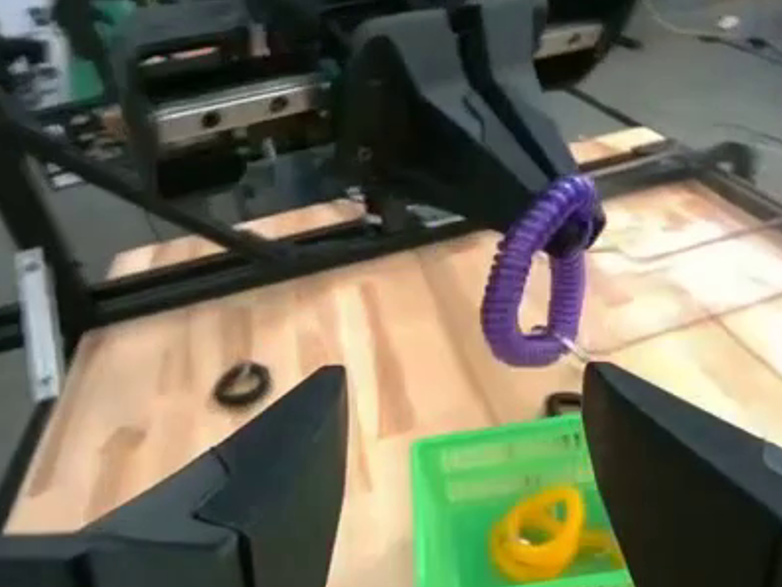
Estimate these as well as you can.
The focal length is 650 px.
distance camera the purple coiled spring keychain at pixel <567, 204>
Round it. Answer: Roughly 17 cm
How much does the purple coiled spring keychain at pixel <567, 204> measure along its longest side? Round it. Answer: Roughly 5 cm
